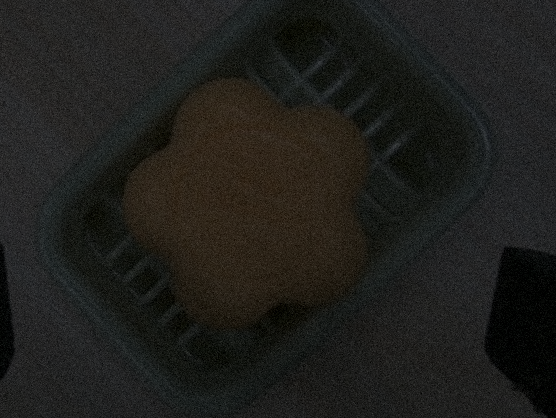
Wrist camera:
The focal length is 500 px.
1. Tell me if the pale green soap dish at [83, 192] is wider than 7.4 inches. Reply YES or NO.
NO
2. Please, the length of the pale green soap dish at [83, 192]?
about 5 inches
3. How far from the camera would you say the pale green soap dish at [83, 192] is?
about 6 inches
